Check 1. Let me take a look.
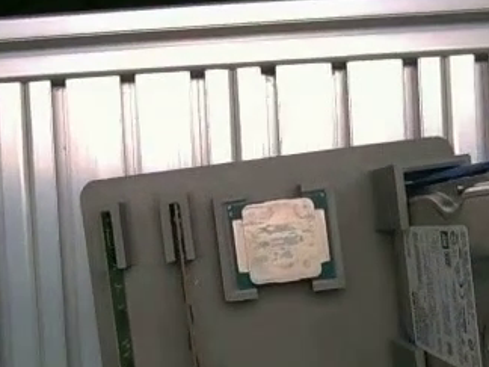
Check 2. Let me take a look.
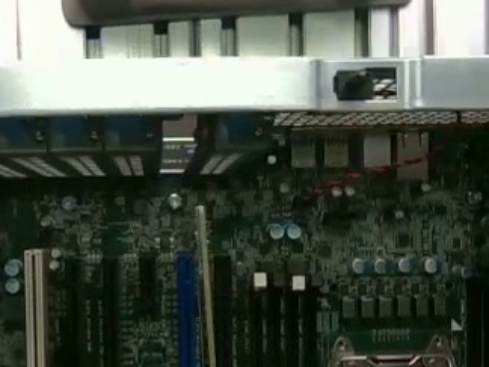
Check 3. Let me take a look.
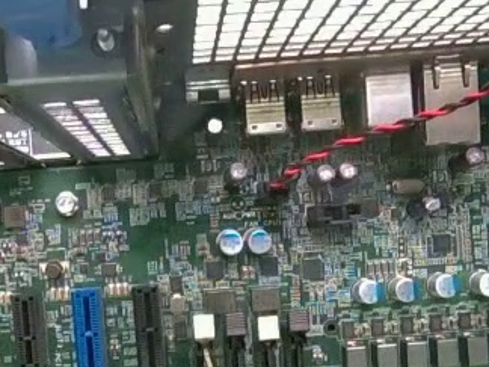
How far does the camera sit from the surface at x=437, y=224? 215 mm
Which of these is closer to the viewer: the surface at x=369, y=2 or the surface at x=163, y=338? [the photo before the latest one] the surface at x=163, y=338
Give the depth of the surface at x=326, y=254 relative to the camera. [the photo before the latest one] 339 mm
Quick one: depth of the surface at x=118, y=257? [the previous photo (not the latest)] 323 mm
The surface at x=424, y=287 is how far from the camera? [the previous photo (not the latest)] 345 mm
